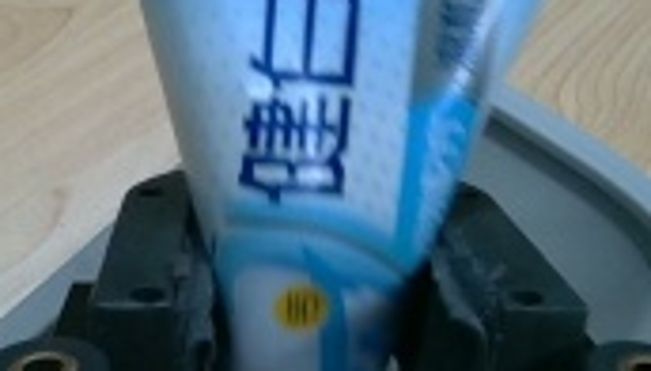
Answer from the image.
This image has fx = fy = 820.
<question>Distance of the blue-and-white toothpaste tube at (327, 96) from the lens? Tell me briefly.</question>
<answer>Roughly 80 mm from the viewpoint.</answer>
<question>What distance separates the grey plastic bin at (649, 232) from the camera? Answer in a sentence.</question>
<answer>It's 137 mm away.</answer>
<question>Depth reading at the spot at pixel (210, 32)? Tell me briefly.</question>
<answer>Maybe 79 mm.</answer>
